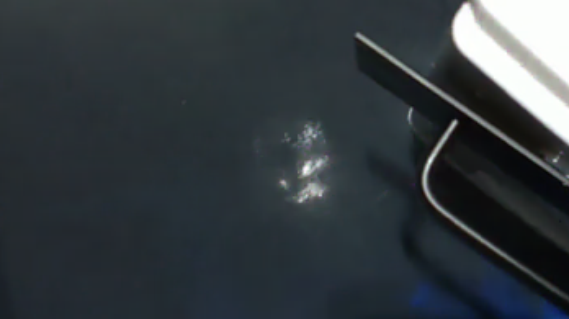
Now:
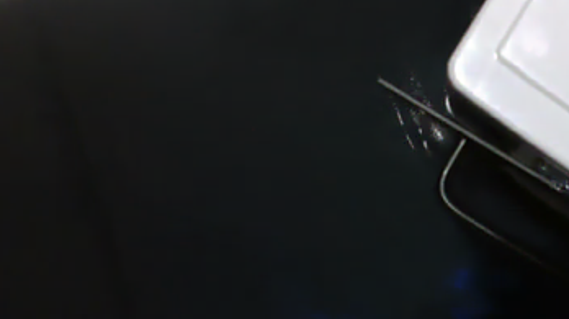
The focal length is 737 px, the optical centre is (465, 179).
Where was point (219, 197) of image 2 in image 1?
[135, 178]
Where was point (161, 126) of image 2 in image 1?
[69, 88]
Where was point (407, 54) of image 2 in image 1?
[376, 32]
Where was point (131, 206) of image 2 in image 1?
[20, 182]
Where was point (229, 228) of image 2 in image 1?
[144, 217]
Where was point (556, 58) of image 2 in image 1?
out of view
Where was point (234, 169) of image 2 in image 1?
[157, 146]
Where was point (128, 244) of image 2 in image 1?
[11, 229]
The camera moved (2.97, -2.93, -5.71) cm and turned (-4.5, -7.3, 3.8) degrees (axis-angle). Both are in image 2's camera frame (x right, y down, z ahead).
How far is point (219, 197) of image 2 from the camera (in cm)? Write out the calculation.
Match in image 1: (135, 178)
Lens distortion: small
Without the rotation = (135, 178) rotated by (4.5, 7.3, -3.8) degrees = (240, 139)
Parallax in y = 139 − 197 = -58 px
Pixels from centre = 139 − 179 = -40 px
Depth = (focal length × move down − pixels from centre × move ahead) / parallax = (737 × (-2.93) − (-40) × (-5.71)) / (-58) = (-2159.41 − 228.4) / (-58) = -2387.81 / (-58) = 41.2 cm
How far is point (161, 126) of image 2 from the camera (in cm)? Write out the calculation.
Match in image 1: (69, 88)
Lens distortion: small
Without the rotation = (69, 88) rotated by (4.5, 7.3, -3.8) degrees = (173, 58)
Parallax in y = 58 − 126 = -68 px
Pixels from centre = 58 − 179 = -121 px
Depth = (focal length × move down − pixels from centre × move ahead) / parallax = (737 × (-2.93) − (-121) × (-5.71)) / (-68) = (-2159.41 − 690.91) / (-68) = -2850.32 / (-68) = 41.9 cm
